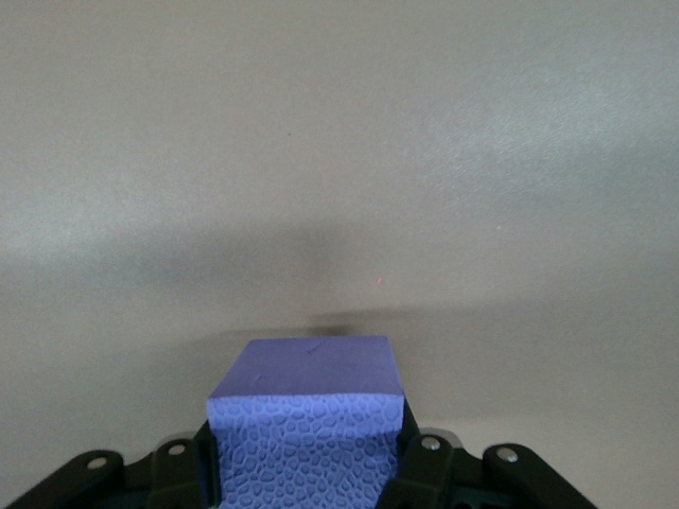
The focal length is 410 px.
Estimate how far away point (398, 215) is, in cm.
20.1
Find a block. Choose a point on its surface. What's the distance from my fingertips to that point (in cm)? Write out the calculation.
Where the fingertips would meet: at (315, 405), depth: about 16.4 cm
Block: at (305, 410), depth: about 11.9 cm
Forward = object depth - fingertip depth = 11.9 - 16.4 = -4.5 cm
Right of the fingertips: about 0.0 cm
Down from the fingertips: about -1.5 cm
Straight-line distance = sqrt(forward^2 + right^2 + down^2) = sqrt((-4.5)^2 + 0.0^2 + (-1.5)^2) = 4.7 cm
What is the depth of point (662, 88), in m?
0.189
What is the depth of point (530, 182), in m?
0.197
